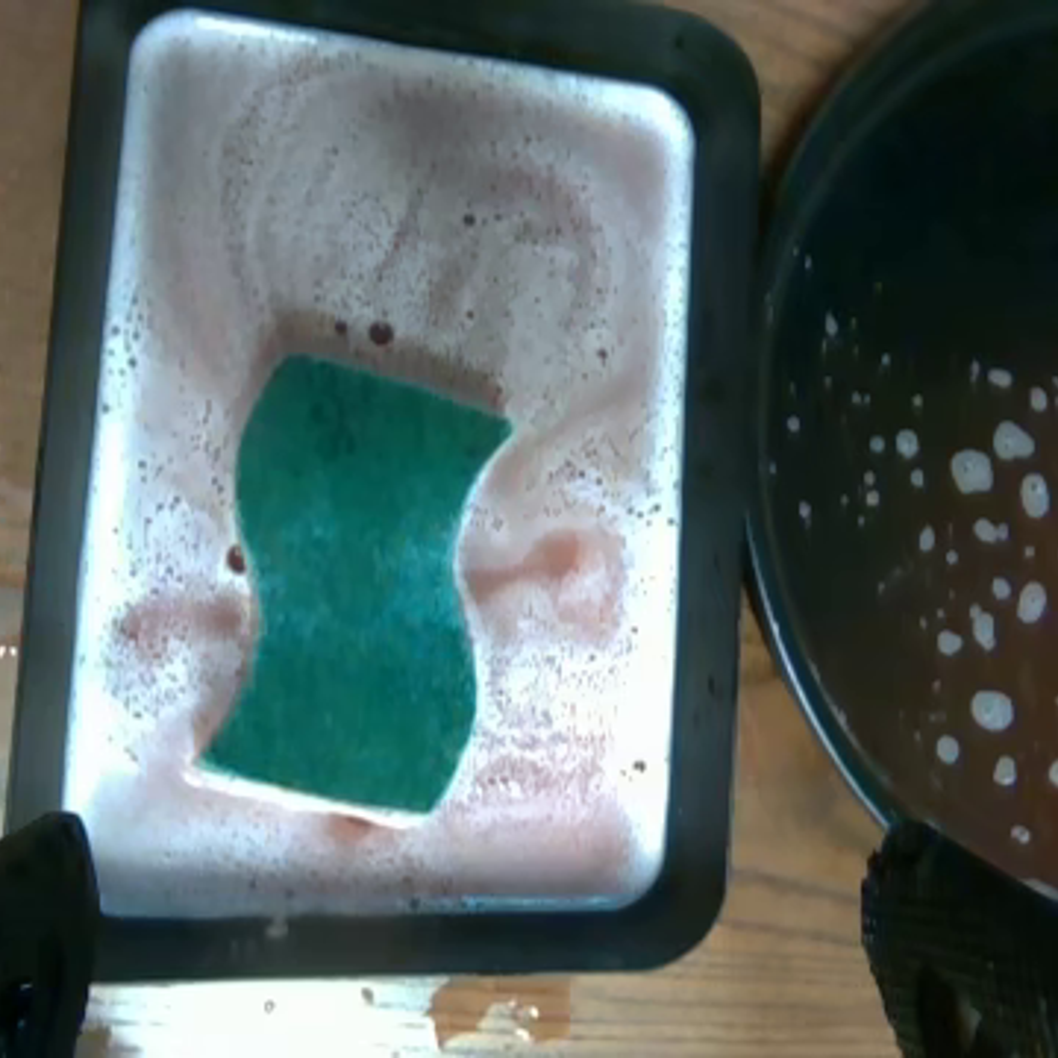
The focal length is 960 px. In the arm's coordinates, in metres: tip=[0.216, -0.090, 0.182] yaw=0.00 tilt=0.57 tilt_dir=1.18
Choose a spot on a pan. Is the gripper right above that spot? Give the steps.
Pan: at (715, 530)
Where the gripper would land: (332, 690)
Error right in the image ≈ 0.118 m
Error up in the image ≈ 0.047 m
Image right, in the arm's axes = (cos(yaw), sin(yaw)) = (cos(0.00), sin(0.00)) = (1.000, 0.000)
Image up, in the arm's axes = (-sin(yaw), cos(yaw)) = (0.000, 1.000)
Move = error right · image right + error up · image up = 0.118 · (1.000, 0.000) + 0.047 · (0.000, 1.000) = (0.118, 0.047) m
Goal = tip + move = (0.216, -0.090) + (0.118, 0.047) = (0.334, -0.043) m
Distance to move = √(0.118² + 0.047²) = 0.127 m
Lined up (within 0.02 m)? 0.127 ≥ 0.02, so no
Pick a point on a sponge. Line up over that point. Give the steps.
Sponge: at (360, 589)
Where the gripper would land: (332, 690)
Error right in the image ≈ 0.007 m
Error up in the image ≈ 0.028 m
Image right, in the arm's axes = (cos(yaw), sin(yaw)) = (cos(0.00), sin(0.00)) = (1.000, 0.000)
Image up, in the arm's axes = (-sin(yaw), cos(yaw)) = (0.000, 1.000)
Move = error right · image right + error up · image up = 0.007 · (1.000, 0.000) + 0.028 · (0.000, 1.000) = (0.007, 0.028) m
Goal = tip + move = (0.216, -0.090) + (0.007, 0.028) = (0.223, -0.062) m
Distance to move = √(0.007² + 0.028²) = 0.029 m
Lined up already (within 0.02 m)? 0.029 ≥ 0.02, so no
